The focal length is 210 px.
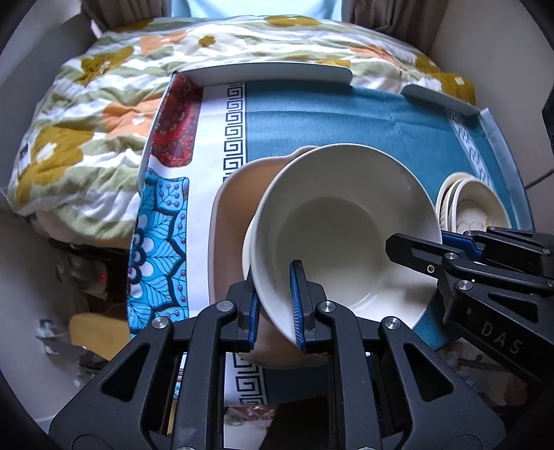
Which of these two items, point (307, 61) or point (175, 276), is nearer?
point (175, 276)

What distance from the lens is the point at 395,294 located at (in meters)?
0.124

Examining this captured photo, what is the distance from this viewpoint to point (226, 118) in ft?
0.823

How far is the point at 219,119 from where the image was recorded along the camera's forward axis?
0.821 ft

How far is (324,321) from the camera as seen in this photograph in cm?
7.3

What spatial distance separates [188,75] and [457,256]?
353 millimetres

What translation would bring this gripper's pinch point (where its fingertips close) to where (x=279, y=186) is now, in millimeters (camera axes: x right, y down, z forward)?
(1, -48, -22)

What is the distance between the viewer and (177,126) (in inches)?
9.24

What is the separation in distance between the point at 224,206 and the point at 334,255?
0.281 ft

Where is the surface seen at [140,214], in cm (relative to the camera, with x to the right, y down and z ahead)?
(-13.0, 0.3, 17.3)

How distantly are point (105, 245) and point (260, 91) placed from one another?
1.544 feet

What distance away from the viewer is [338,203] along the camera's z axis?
5.74 inches

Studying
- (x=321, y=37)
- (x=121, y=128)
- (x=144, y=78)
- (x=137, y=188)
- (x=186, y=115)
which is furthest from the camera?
(x=321, y=37)

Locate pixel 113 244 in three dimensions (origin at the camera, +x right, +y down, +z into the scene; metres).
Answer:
(-0.380, 0.077, 0.383)

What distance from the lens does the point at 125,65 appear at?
1.661ft

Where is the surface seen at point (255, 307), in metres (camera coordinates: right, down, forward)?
(-0.009, 0.040, 0.081)

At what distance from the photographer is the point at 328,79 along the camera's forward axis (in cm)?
27.7

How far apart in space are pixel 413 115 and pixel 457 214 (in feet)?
0.624

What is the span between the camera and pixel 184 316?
16.6 centimetres

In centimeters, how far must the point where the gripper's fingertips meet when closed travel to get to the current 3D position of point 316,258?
3.1

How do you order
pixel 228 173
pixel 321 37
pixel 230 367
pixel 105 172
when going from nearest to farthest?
pixel 230 367
pixel 228 173
pixel 105 172
pixel 321 37

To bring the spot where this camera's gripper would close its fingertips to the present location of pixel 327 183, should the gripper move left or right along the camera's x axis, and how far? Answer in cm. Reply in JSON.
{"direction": "right", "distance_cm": 3.3}

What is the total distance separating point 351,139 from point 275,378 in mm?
280

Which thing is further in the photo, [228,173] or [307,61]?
[307,61]

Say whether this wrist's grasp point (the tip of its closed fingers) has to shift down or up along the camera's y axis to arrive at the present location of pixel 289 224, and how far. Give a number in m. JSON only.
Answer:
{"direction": "up", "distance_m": 0.026}

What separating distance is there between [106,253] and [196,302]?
0.916 metres
